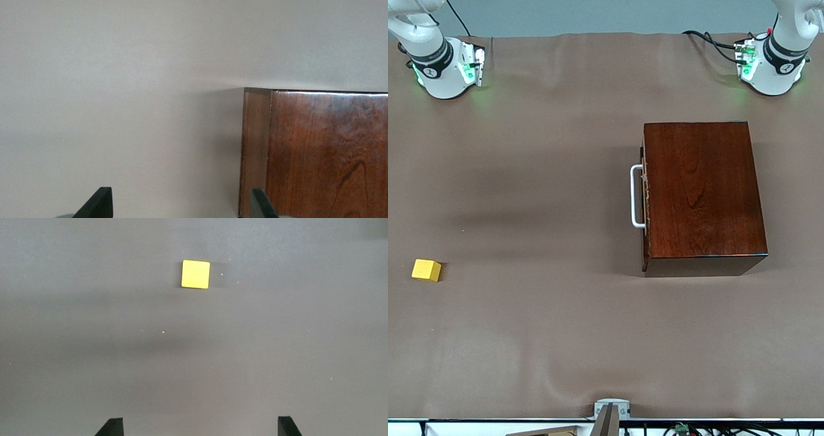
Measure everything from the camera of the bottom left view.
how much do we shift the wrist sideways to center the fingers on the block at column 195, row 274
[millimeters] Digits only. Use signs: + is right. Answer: -28
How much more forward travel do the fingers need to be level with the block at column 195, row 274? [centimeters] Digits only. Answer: 33.6
